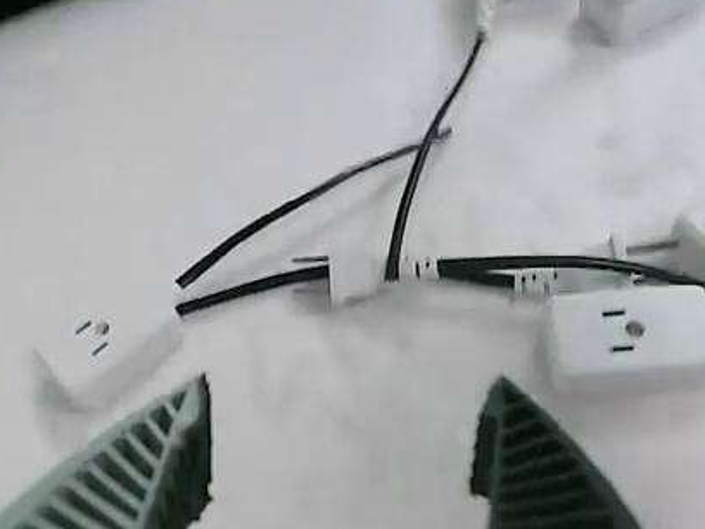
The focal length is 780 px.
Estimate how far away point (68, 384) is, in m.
0.279
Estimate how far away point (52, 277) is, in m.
0.332
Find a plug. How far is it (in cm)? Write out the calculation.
Position in the image: (624, 337)
Edges: (638, 288), (649, 381)
Size in the image = √((649 - 638)² + (381 - 288)²) = 94 px
Physical size ≈ 3.0 cm
Depth = focal length × physical size / size in the image = 780 × 3.0 / 94 = 24.9 cm
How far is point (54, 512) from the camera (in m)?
0.096
